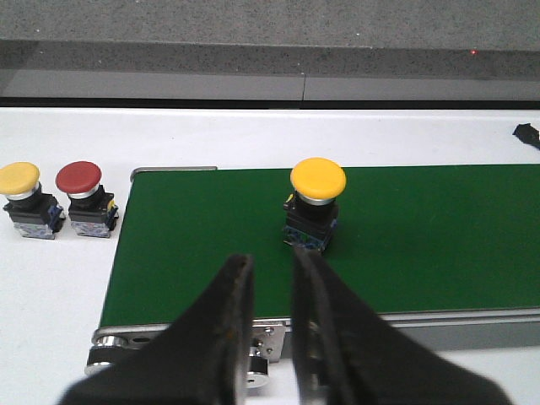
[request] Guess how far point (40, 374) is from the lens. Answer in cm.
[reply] 32.6 cm
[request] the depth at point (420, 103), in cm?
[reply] 59.0 cm
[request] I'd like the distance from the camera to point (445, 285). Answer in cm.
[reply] 31.4 cm
